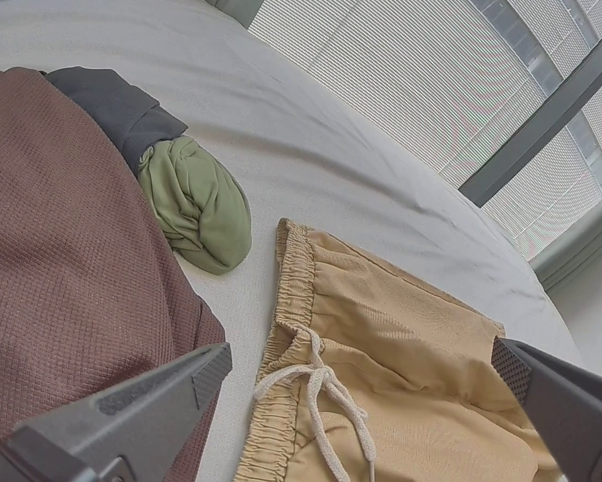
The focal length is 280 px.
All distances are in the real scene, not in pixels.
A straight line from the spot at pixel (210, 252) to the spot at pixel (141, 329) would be 9.5 cm long.
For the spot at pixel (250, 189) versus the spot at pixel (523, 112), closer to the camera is the spot at pixel (250, 189).
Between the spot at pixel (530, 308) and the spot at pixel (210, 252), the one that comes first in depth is the spot at pixel (210, 252).
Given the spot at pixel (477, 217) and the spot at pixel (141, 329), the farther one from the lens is the spot at pixel (477, 217).
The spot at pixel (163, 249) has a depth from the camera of 20.1 cm.
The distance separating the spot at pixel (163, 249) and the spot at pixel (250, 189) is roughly 14.9 cm.
